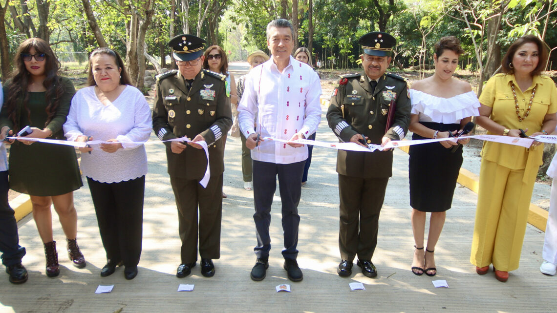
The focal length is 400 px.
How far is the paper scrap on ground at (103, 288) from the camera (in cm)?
316.6
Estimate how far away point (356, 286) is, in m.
3.23
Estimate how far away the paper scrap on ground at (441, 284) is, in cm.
329.3
